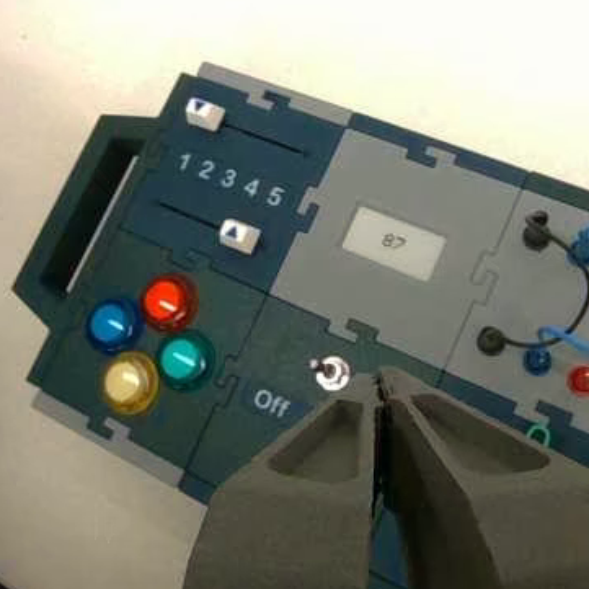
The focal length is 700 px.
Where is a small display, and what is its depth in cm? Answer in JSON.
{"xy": [387, 240], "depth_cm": 36.3}
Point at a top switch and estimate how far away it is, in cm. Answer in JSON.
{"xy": [206, 113], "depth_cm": 38.8}
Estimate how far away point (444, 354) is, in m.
0.343
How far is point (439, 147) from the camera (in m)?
0.368
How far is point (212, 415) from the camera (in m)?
0.361
